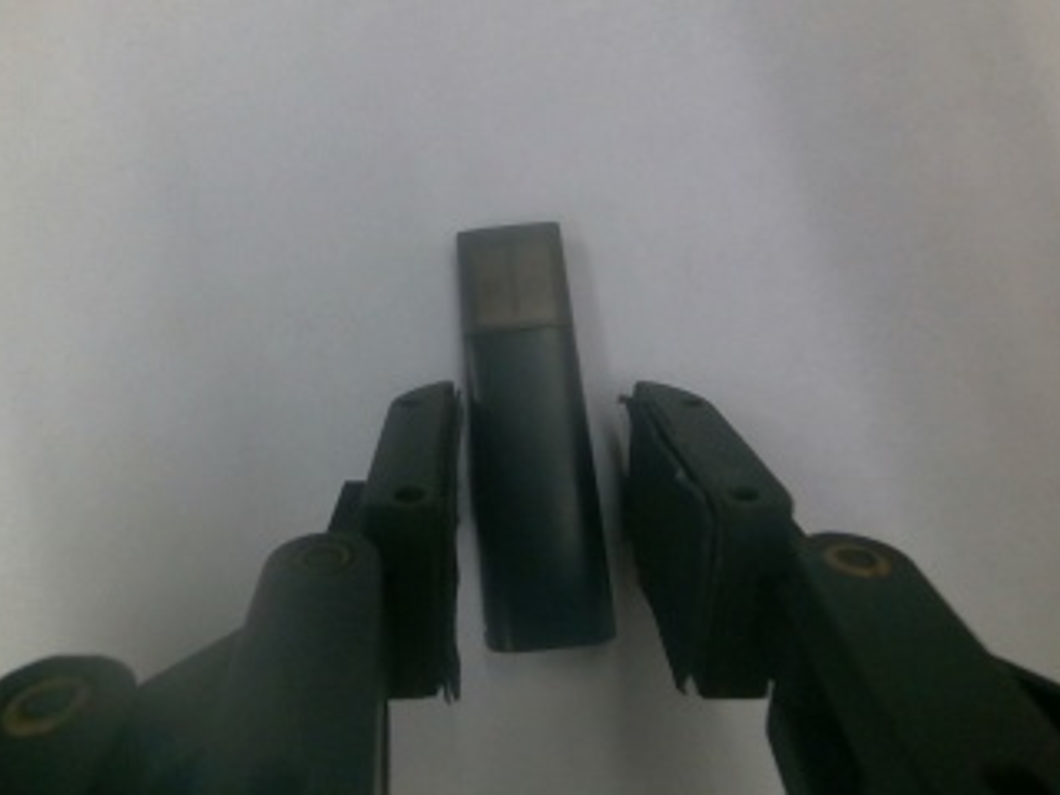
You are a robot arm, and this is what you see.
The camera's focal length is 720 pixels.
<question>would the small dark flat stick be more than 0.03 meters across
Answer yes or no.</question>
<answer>no</answer>
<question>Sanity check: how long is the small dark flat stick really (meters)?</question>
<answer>0.053</answer>
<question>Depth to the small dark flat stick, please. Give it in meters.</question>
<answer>0.089</answer>
